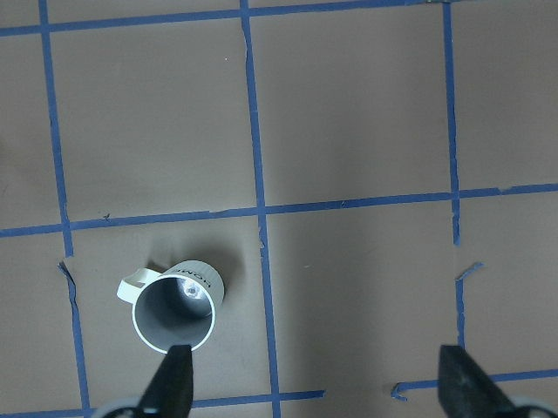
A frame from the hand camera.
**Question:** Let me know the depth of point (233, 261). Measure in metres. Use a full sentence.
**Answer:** Relative to the camera, point (233, 261) sits at a depth of 0.500 meters.

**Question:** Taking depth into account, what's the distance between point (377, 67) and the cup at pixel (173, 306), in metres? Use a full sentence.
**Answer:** The distance separating point (377, 67) and the cup at pixel (173, 306) is roughly 0.382 meters.

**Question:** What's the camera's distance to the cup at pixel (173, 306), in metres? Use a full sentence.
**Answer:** The cup at pixel (173, 306) lies at roughly 0.498 meters from the camera.

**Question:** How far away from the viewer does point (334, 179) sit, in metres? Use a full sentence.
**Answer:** Looking through the camera, point (334, 179) is about 0.495 meters away.

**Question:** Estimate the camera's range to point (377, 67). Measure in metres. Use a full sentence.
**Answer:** The camera sees point (377, 67) at a depth of 0.487 meters.

